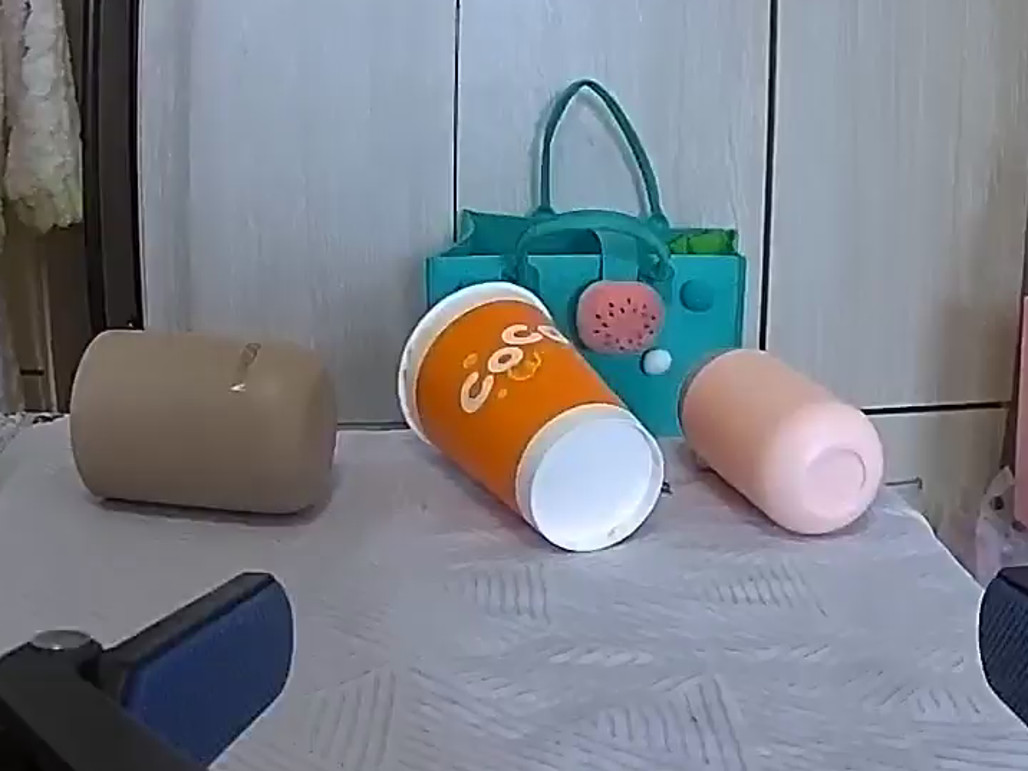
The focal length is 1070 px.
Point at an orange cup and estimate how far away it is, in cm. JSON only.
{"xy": [494, 384], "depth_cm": 45.3}
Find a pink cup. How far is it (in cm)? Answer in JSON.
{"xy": [798, 450], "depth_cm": 43.8}
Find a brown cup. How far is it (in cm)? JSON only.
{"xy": [207, 424], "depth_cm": 41.2}
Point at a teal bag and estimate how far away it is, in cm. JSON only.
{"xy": [543, 249], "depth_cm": 105.7}
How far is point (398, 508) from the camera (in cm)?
45.6
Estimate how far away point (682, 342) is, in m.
1.002
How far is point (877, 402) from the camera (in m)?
1.289
